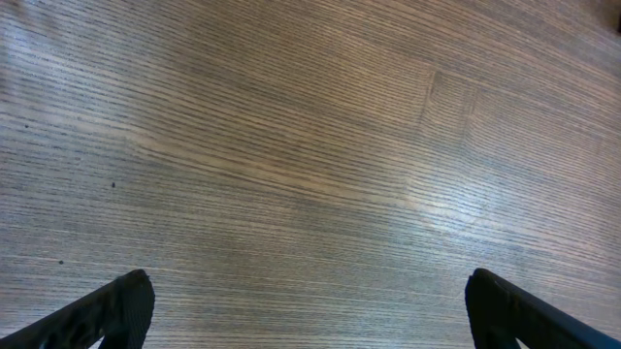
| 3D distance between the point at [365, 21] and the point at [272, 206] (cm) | 12.4 |
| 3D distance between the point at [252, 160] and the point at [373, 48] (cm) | 10.0 |
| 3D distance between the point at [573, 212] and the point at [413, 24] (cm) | 20.4 |
